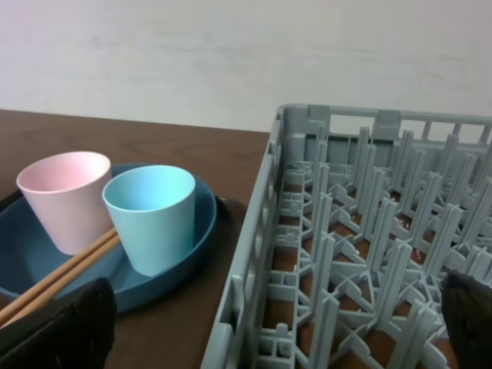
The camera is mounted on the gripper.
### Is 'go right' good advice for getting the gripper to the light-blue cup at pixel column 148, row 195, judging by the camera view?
No.

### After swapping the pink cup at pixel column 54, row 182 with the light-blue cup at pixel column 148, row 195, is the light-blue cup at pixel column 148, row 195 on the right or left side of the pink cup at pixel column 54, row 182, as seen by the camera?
Left.

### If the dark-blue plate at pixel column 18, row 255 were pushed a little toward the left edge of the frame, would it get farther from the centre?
Yes.

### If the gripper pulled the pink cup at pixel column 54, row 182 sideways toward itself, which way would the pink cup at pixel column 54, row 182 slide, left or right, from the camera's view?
Right.

